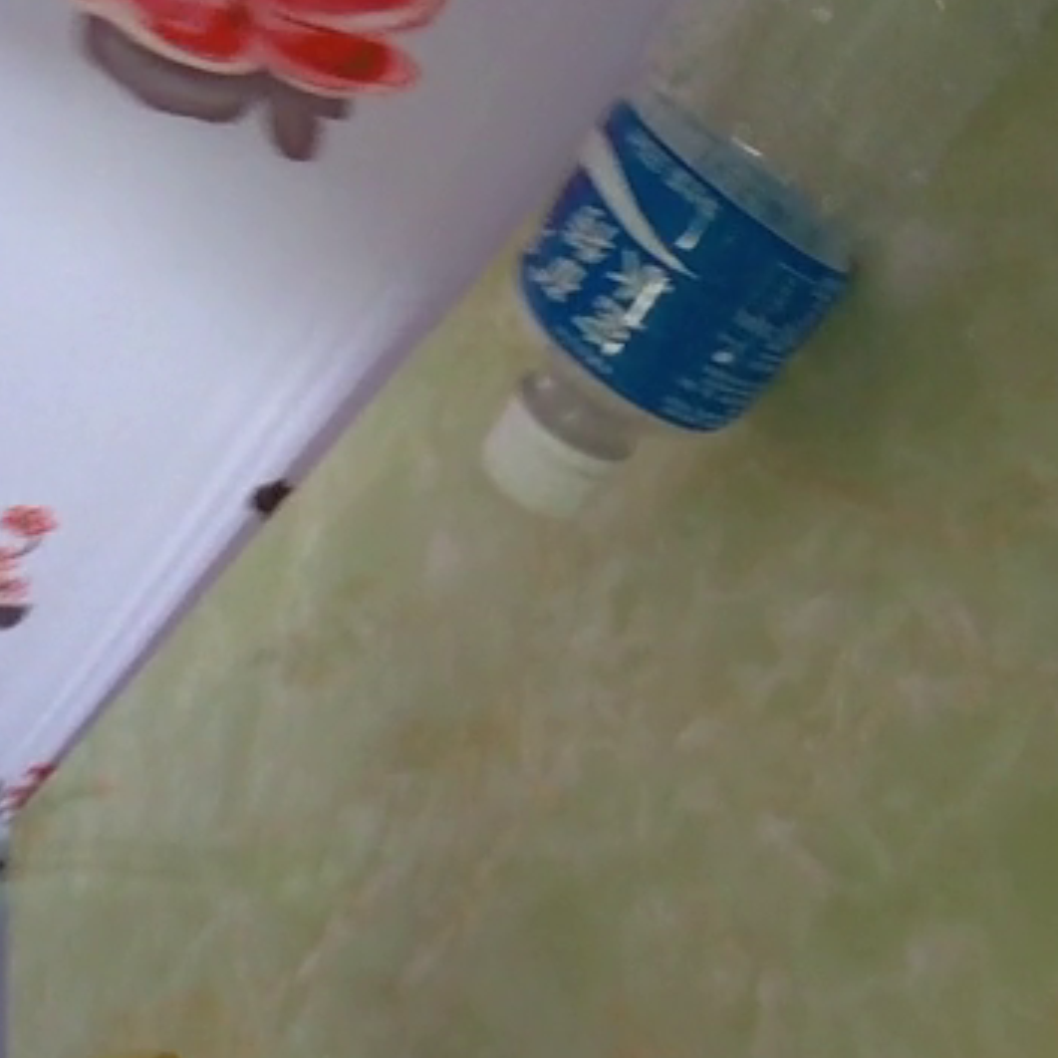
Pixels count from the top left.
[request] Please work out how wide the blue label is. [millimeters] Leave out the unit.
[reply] 60
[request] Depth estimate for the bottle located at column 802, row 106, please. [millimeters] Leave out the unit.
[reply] 235
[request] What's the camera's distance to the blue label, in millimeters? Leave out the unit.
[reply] 235
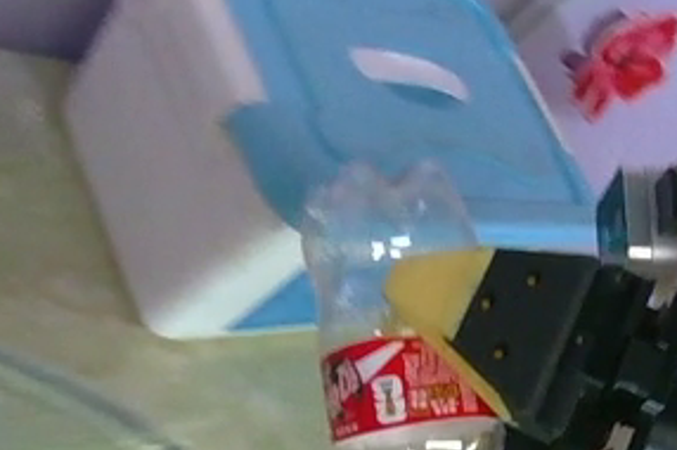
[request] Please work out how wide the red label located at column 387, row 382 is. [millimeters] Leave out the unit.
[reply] 30
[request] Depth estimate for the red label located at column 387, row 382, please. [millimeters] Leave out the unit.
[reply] 313
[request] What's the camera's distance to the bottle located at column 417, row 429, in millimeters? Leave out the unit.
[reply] 312
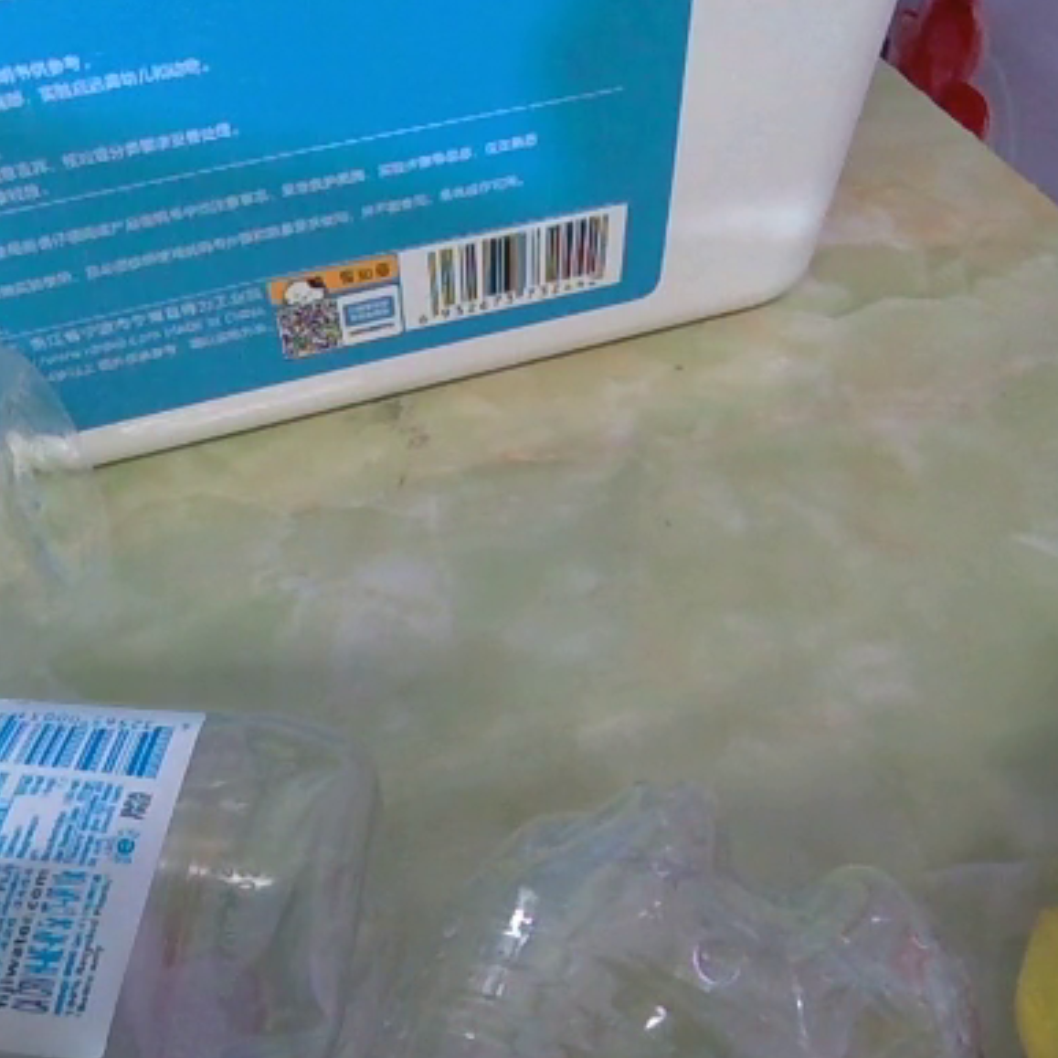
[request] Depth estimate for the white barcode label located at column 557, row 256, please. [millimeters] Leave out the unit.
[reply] 218
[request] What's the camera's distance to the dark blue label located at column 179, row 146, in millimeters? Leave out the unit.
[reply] 177
